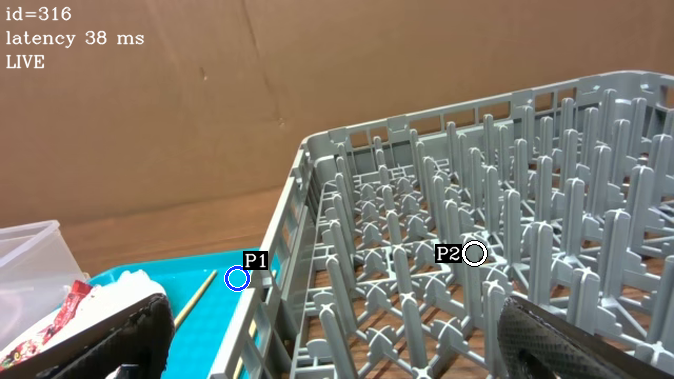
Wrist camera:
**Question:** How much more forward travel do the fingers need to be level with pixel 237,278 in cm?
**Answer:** 26.5

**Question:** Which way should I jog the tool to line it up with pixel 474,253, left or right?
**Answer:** right

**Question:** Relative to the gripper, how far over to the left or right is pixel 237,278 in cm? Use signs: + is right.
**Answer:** -12.1

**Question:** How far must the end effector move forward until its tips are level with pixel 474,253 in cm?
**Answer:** 14.2

